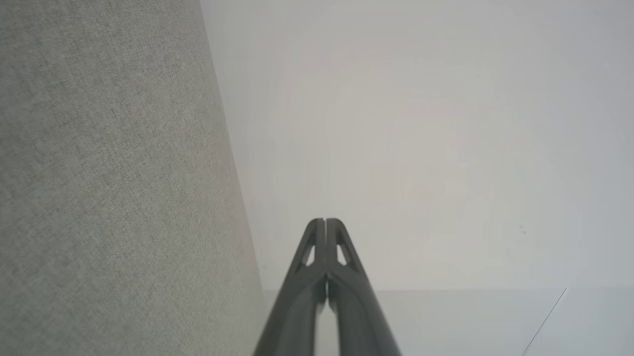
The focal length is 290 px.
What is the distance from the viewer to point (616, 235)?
613mm

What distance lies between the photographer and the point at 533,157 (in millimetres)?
554

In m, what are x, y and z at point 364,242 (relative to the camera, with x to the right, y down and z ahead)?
(0.126, 0.166, 0.730)

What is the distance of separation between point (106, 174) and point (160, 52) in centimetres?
11.6

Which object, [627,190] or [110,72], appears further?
[627,190]

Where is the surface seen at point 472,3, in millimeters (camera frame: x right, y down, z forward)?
(248, -280, 458)

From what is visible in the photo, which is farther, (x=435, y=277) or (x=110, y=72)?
(x=435, y=277)

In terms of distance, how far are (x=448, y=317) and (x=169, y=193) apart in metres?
0.958

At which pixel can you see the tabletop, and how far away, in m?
(81, 180), 0.158 m

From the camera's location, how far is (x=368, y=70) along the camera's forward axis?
20.89 inches

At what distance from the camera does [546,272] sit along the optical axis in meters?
0.695

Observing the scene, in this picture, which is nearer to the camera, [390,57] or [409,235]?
[390,57]

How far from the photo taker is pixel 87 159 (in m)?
0.162

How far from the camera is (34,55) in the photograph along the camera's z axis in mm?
137

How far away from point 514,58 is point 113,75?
0.557 meters

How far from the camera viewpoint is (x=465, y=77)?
0.513 meters

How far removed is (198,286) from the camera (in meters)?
0.272

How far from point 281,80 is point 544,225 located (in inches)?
26.27
